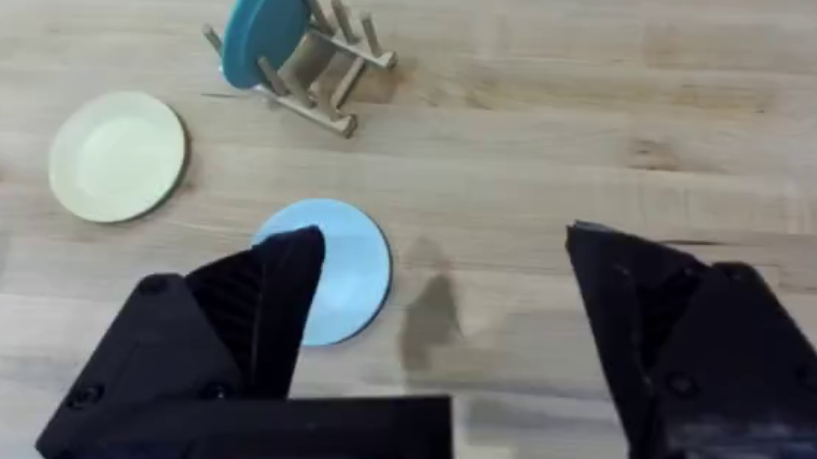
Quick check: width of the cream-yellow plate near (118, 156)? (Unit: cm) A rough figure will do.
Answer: ~12 cm.
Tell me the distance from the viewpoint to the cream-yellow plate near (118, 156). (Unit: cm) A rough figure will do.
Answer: ~46 cm.
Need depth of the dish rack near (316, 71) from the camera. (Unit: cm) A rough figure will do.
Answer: ~47 cm.
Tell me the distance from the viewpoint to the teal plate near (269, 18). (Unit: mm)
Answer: ~384 mm.
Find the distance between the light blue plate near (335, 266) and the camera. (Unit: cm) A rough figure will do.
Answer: ~42 cm.
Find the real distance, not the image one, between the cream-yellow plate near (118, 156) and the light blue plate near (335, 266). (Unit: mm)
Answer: ~215 mm.
